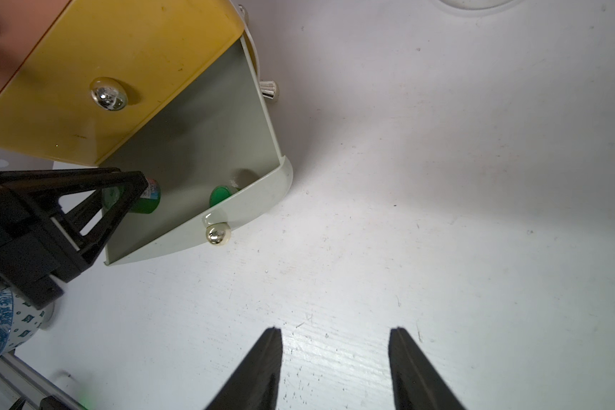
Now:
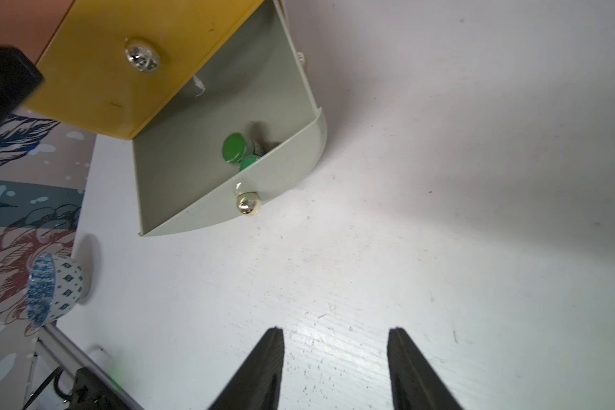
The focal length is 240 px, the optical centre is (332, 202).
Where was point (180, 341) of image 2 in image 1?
[157, 359]
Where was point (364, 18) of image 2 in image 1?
[331, 41]
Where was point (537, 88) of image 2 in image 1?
[482, 113]
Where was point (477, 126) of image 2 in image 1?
[433, 146]
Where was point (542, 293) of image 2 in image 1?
[490, 293]
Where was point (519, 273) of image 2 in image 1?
[471, 277]
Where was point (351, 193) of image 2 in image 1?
[323, 207]
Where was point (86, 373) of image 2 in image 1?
[52, 402]
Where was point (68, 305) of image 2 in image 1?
[29, 331]
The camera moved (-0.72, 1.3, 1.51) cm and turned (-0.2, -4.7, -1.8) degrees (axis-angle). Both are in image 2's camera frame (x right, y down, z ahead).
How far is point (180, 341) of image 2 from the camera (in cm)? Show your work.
Match in image 1: (157, 359)
Lens distortion: small, but non-square pixels can throw off triangulation
Depth by eye ≈ 33.2 cm
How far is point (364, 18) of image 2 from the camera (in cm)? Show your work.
Match in image 1: (331, 41)
Lens distortion: small, but non-square pixels can throw off triangulation
Depth by eye ≈ 26.6 cm
